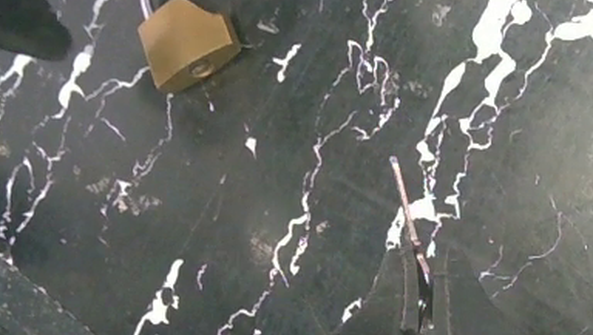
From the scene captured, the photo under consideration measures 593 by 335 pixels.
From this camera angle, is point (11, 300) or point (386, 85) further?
point (11, 300)

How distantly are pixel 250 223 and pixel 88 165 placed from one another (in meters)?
0.084

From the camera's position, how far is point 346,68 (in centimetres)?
25.4

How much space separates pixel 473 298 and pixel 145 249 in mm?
195

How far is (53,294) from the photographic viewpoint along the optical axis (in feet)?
0.982

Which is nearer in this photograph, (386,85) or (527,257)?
(527,257)

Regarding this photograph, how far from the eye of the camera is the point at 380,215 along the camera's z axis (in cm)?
23.5

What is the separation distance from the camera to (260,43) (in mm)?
274

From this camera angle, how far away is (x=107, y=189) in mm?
297

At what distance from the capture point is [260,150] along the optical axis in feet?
0.868

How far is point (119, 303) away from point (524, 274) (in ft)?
0.527

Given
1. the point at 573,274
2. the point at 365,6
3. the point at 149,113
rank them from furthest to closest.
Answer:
the point at 149,113 > the point at 365,6 > the point at 573,274

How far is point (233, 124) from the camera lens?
27.3 cm

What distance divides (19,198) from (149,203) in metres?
0.069

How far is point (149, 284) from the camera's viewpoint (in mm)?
277

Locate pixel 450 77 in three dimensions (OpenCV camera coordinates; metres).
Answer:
(0.054, -0.032, 0.233)

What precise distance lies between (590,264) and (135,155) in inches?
7.34

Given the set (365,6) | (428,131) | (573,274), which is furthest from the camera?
(365,6)

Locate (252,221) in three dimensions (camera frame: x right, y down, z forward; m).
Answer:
(-0.015, 0.020, 0.260)

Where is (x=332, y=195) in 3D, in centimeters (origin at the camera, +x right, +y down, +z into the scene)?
(1.4, 1.0, 24.6)

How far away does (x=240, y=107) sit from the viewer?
10.75 inches

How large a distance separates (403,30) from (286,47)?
0.159 feet
